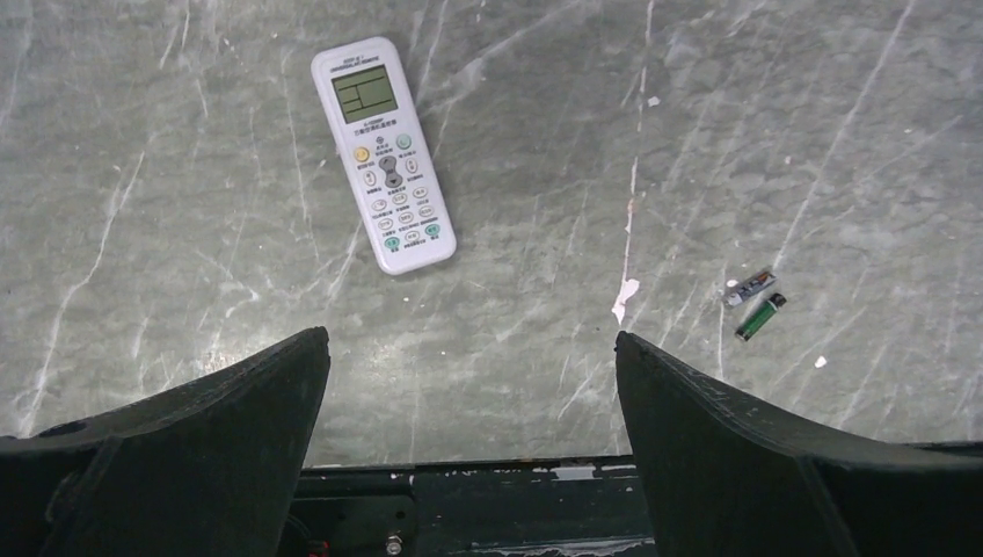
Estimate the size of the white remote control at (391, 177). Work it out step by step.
Physical size ~ 13.1 cm
Opposite edges: (348, 44), (420, 266)
Size in the image = sqrt((420 - 348)**2 + (266 - 44)**2) = 233 px
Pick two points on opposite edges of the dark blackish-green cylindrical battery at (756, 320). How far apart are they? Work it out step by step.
Physical size ~ 4.2 cm
Opposite edges: (740, 337), (781, 296)
Size in the image = sqrt((781 - 740)**2 + (337 - 296)**2) = 58 px
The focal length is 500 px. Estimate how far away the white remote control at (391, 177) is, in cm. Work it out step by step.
Depth = focal length * physical size / size in the image = 500 * 13.1 / 233 = 28.1 cm
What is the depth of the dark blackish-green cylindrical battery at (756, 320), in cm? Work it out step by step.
Depth = focal length * physical size / size in the image = 500 * 4.2 / 58 = 36.2 cm
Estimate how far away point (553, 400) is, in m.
0.358
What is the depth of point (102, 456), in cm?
6.3
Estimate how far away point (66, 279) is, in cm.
29.3
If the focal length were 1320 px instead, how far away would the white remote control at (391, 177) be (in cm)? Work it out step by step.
Depth = focal length * physical size / size in the image = 1320 * 13.1 / 233 = 74.2 cm
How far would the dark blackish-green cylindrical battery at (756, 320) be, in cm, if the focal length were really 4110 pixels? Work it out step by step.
Depth = focal length * physical size / size in the image = 4110 * 4.2 / 58 = 297.6 cm
